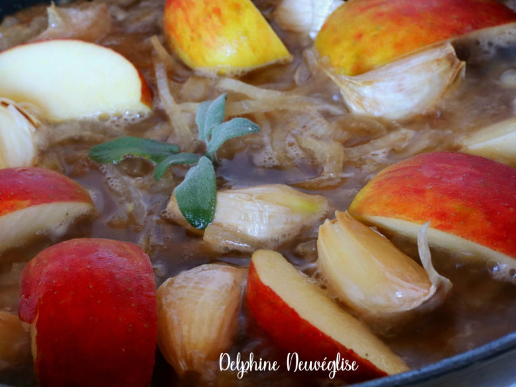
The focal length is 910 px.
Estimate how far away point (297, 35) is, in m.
0.33
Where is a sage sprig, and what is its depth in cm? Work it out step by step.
Location: (170, 155)
Edges: (91, 158), (259, 130)
Apparent size = sqrt((259 - 91)^2 + (158 - 130)^2) = 170 px
Physical size: about 5.0 cm
Distance = focal length * physical size / apparent size = 910 * 5.0 / 170 = 26.8 cm
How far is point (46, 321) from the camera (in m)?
0.22
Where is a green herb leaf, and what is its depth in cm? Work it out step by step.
Location: (132, 150)
Edges: (89, 152), (180, 149)
Apparent size = sqrt((180 - 89)^2 + (152 - 149)^2) = 91 px
Physical size: about 2.8 cm
Distance = focal length * physical size / apparent size = 910 * 2.8 / 91 = 28.0 cm
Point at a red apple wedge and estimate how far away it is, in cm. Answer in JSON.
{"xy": [405, 22], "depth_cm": 29.3}
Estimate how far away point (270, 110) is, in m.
0.30
